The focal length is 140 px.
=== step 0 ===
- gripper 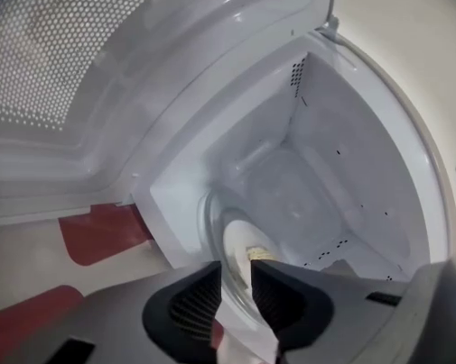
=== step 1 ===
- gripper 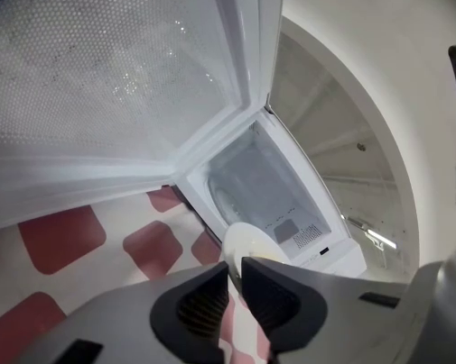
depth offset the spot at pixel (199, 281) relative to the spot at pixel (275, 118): -16 cm.
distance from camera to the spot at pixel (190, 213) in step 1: 28 cm.
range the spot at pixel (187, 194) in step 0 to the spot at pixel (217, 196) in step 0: 6 cm.
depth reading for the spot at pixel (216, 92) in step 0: 8 cm.
